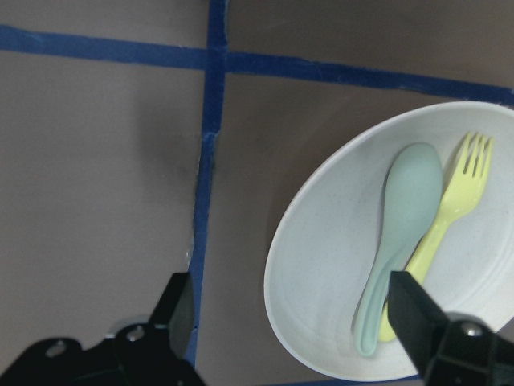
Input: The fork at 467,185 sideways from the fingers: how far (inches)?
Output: For the fork at 467,185: 4.2 in right.
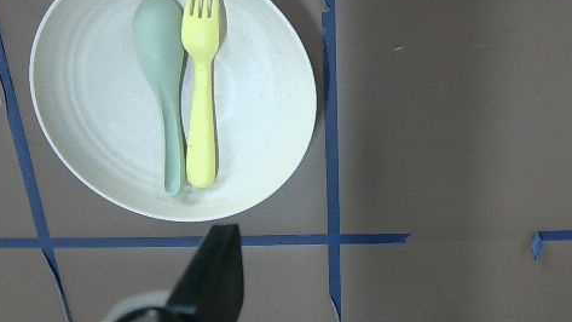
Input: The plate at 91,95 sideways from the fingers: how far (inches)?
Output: For the plate at 91,95: 8.7 in left.
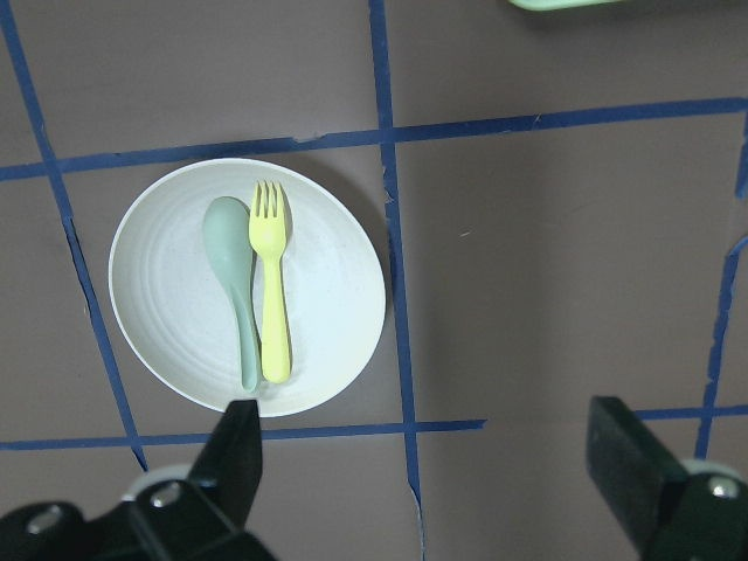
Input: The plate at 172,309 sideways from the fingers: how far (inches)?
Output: For the plate at 172,309: 7.0 in left.
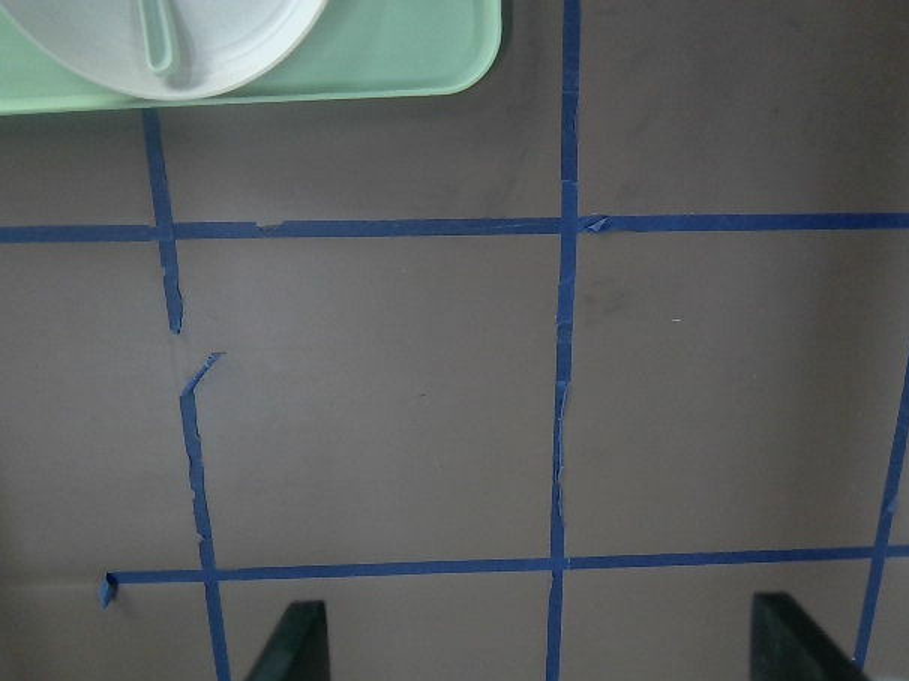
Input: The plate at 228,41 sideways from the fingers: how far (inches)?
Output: For the plate at 228,41: 6.2 in left.
